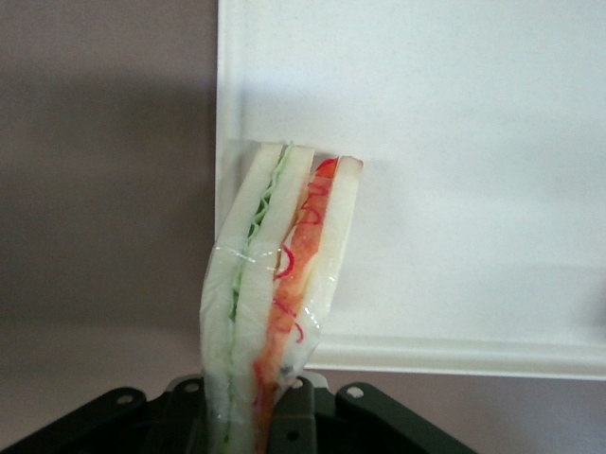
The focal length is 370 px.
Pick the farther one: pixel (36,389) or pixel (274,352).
pixel (36,389)
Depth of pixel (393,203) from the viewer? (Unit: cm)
21.7
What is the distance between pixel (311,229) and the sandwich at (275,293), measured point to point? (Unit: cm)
3.2
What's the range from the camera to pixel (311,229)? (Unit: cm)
14.2
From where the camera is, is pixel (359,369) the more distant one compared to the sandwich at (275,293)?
yep
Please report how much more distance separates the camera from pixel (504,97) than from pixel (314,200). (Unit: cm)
4.4
